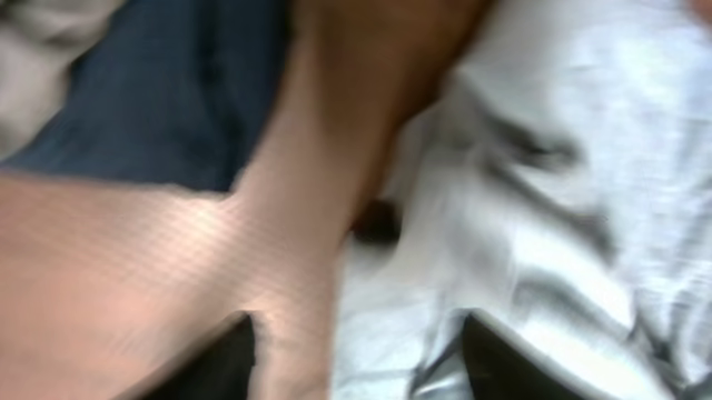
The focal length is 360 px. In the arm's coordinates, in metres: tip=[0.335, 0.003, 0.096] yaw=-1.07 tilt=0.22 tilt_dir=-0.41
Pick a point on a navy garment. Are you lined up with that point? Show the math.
Navy garment: pixel (159, 121)
Where the gripper would land: (322, 198)
Offset right in the picture ≈ -0.064 m
Offset up in the picture ≈ 0.046 m
Picture right, in the arm's axes = (cos(yaw), sin(yaw)) = (cos(-1.07), sin(-1.07)) = (0.480, -0.877)
Picture up, in the arm's axes = (-sin(yaw), cos(yaw)) = (0.877, 0.480)
Move = offset right × picture right + offset up × picture up = -0.064 × (0.480, -0.877) + 0.046 × (0.877, 0.480) = (0.010, 0.078) m
New position = tip + move = (0.335, 0.003) + (0.010, 0.078) = (0.345, 0.081) m
Distance to move = √(0.010² + 0.078²) = 0.079 m
Lined up (within 0.02 m)? 0.079 ≥ 0.02, so no
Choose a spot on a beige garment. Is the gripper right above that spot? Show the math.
Beige garment: pixel (52, 29)
Where the gripper would land: (322, 198)
Offset right in the picture ≈ -0.088 m
Offset up in the picture ≈ 0.077 m
Picture right, in the arm's axes = (cos(yaw), sin(yaw)) = (cos(-1.07), sin(-1.07)) = (0.480, -0.877)
Picture up, in the arm's axes = (-sin(yaw), cos(yaw)) = (0.877, 0.480)
Move = offset right × picture right + offset up × picture up = -0.088 × (0.480, -0.877) + 0.077 × (0.877, 0.480) = (0.025, 0.114) m
New position = tip + move = (0.335, 0.003) + (0.025, 0.114) = (0.360, 0.117) m
Distance to move = √(0.025² + 0.114²) = 0.117 m
Lined up (within 0.02 m)? 0.117 ≥ 0.02, so no
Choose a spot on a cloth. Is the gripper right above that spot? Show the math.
Cloth: pixel (554, 239)
Where the gripper would land: (322, 198)
Offset right in the picture ≈ 0.141 m
Offset up in the picture ≈ -0.029 m
Picture right, in the arm's axes = (cos(yaw), sin(yaw)) = (cos(-1.07), sin(-1.07)) = (0.480, -0.877)
Picture up, in the arm's axes = (-sin(yaw), cos(yaw)) = (0.877, 0.480)
Move = offset right × picture right + offset up × picture up = 0.141 × (0.480, -0.877) + (-0.029) × (0.877, 0.480) = (0.042, -0.138) m
New position = tip + move = (0.335, 0.003) + (0.042, -0.138) = (0.377, -0.135) m
Distance to move = √(0.042² + (-0.138)²) = 0.144 m
Lined up (within 0.02 m)? 0.144 ≥ 0.02, so no
